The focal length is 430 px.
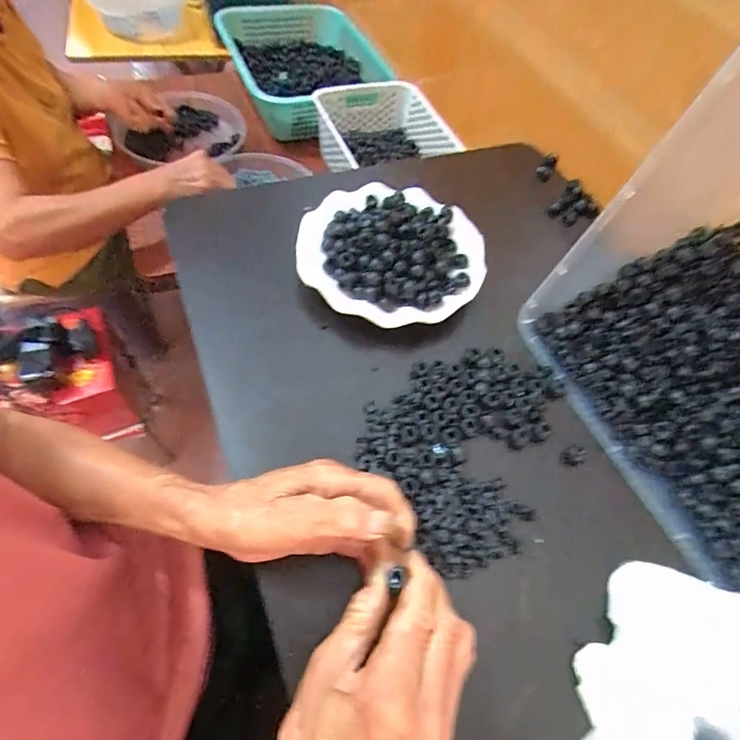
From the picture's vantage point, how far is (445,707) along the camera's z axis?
209 mm

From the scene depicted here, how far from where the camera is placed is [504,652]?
288mm

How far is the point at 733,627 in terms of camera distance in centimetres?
28.5

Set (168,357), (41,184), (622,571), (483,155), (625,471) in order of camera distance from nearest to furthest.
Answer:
(622,571) < (625,471) < (483,155) < (41,184) < (168,357)

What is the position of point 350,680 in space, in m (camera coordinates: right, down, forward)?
(-0.010, 0.157, 0.215)

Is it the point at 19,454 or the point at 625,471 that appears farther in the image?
the point at 625,471

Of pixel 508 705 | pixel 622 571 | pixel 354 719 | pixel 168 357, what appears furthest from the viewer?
pixel 168 357

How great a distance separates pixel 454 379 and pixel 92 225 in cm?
58.6

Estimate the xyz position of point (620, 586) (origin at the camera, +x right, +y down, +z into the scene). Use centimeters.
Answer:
(17.8, 15.4, 30.3)

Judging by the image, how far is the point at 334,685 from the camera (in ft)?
0.705

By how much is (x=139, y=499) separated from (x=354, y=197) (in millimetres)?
356

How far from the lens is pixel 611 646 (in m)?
0.282

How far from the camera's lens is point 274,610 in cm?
27.9

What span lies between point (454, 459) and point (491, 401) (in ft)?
0.210

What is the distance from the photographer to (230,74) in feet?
3.801

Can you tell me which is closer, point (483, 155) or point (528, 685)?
point (528, 685)

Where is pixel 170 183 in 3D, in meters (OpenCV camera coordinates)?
(-0.302, -0.283, 0.645)

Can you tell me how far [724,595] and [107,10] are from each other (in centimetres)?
181.3

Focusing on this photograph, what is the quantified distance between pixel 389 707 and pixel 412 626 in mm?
36

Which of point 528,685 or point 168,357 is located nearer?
point 528,685

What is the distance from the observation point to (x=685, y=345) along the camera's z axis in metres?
0.358

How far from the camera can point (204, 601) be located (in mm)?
377

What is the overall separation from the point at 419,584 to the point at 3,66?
927mm
